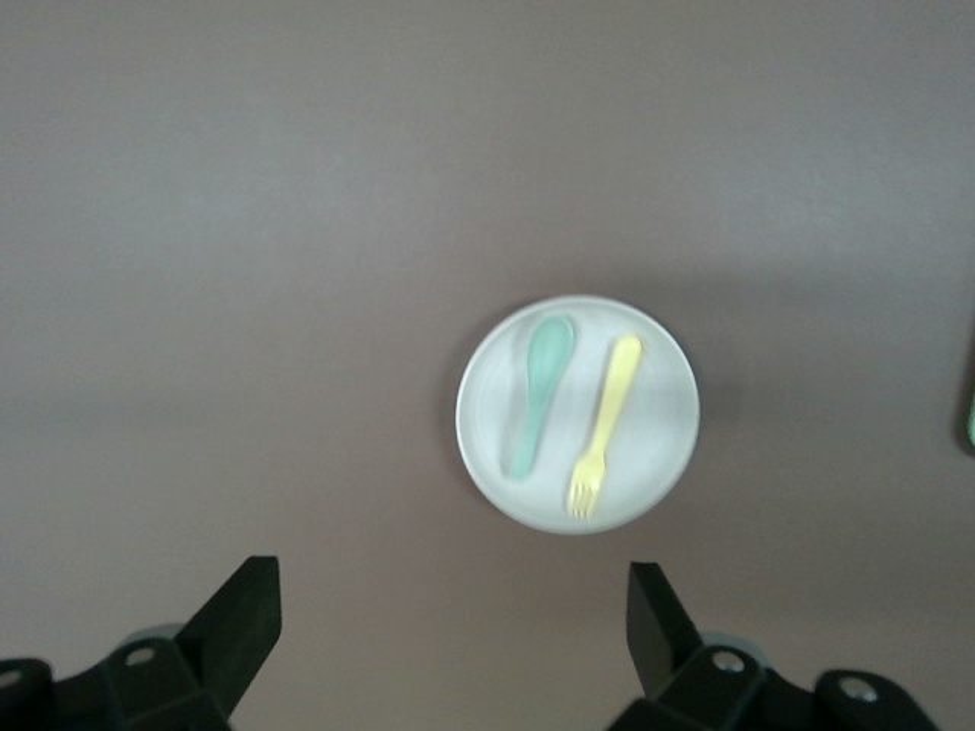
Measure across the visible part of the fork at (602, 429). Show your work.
Real size ≈ 16.8 cm
Edge pixels: (574, 516), (634, 334)
Apparent size = √((634 - 574)² + (516 - 334)²) = 192 px
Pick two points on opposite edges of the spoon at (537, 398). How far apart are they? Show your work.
Real size ≈ 14.3 cm
Edge pixels: (518, 476), (558, 315)
Apparent size = √((558 - 518)² + (476 - 315)²) = 166 px
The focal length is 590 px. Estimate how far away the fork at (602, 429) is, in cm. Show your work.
Depth = focal length × real size / apparent size = 590 × 16.8 / 192 = 51.6 cm
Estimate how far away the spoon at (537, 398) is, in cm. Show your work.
Depth = focal length × real size / apparent size = 590 × 14.3 / 166 = 50.8 cm
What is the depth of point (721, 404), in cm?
51.1
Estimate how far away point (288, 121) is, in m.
0.45
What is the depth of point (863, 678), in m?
0.10
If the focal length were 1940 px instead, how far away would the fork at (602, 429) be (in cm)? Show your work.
Depth = focal length × real size / apparent size = 1940 × 16.8 / 192 = 169.8 cm
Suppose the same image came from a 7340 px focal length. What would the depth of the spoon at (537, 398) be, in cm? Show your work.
Depth = focal length × real size / apparent size = 7340 × 14.3 / 166 = 632.3 cm
